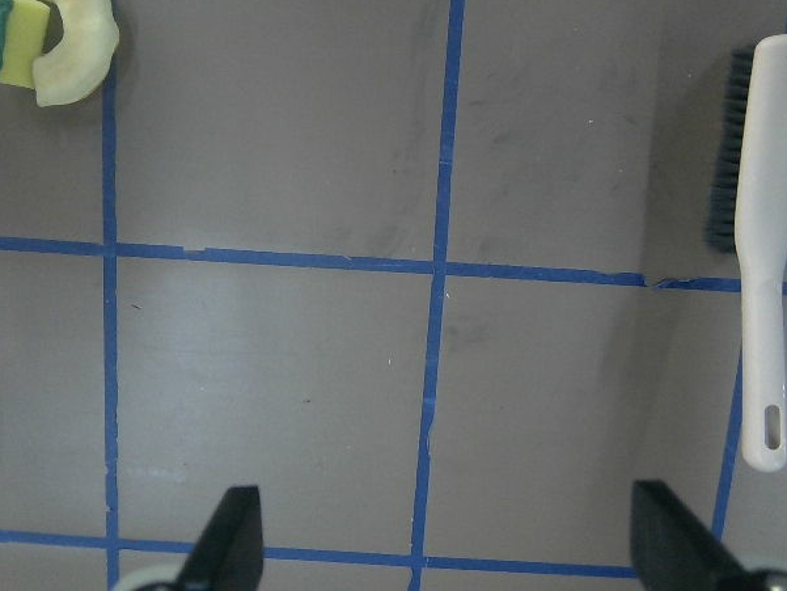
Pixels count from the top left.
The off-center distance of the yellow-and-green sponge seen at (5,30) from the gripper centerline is 26.6 cm left.
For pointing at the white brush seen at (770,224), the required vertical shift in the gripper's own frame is up.
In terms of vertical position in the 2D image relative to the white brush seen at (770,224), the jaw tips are further down.
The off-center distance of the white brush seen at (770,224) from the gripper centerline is 22.4 cm right.
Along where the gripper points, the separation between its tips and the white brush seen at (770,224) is 23.7 cm.
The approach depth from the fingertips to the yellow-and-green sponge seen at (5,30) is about 24.6 cm.
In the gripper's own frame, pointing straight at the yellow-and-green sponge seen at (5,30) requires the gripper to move up.
